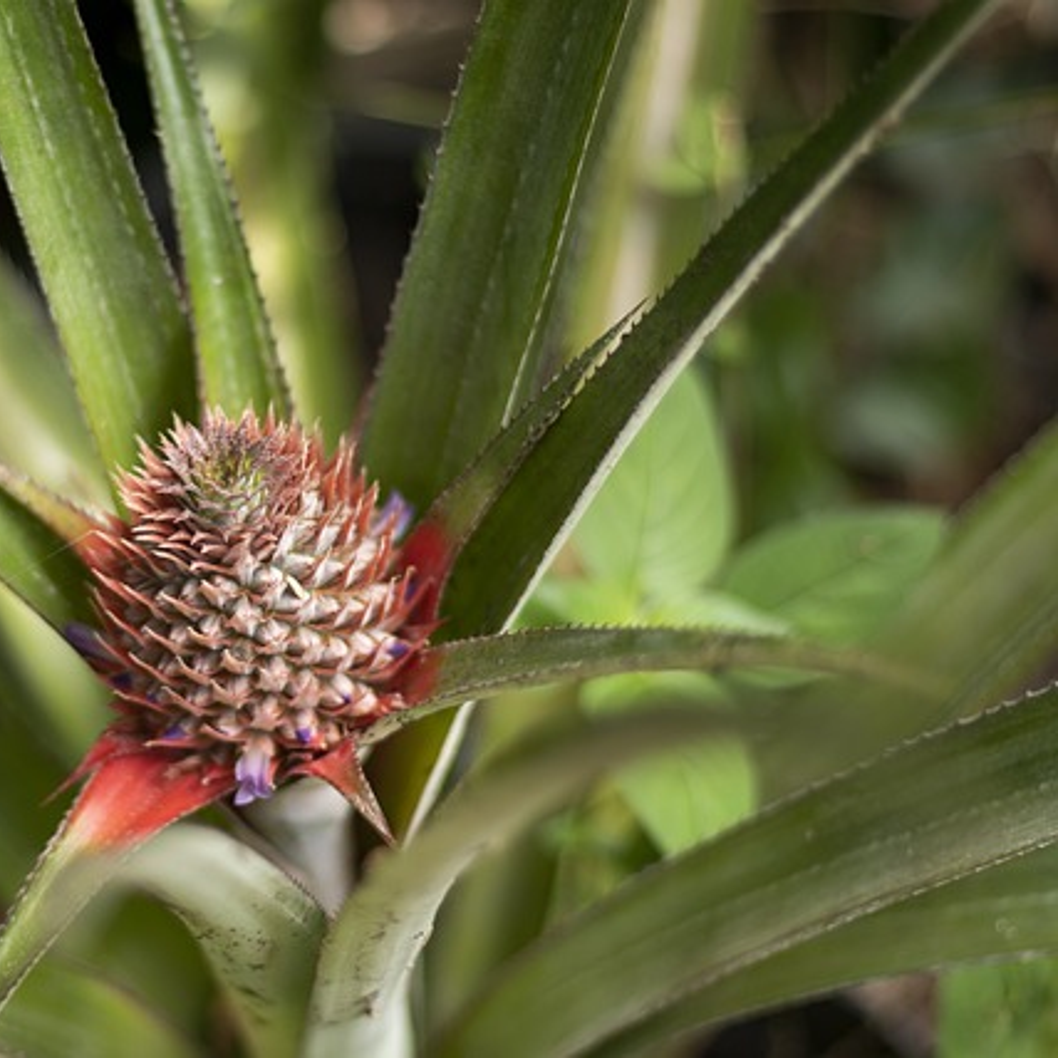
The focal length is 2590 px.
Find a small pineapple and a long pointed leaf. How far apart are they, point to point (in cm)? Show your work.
Small pineapple: at (253, 610), depth ~ 62.2 cm
Long pointed leaf: at (620, 657), depth ~ 54.4 cm
Gap in the image plane ~ 7.8 cm
Depth gap = 62.2 - 54.4 = 7.8 cm
Total distance = sqrt(gap in the image plane**2 + depth gap**2) = sqrt(7.8**2 + 7.8**2) = 11.0 cm
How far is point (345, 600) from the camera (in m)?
0.637
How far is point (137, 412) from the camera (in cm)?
67.9
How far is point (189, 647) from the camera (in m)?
0.629
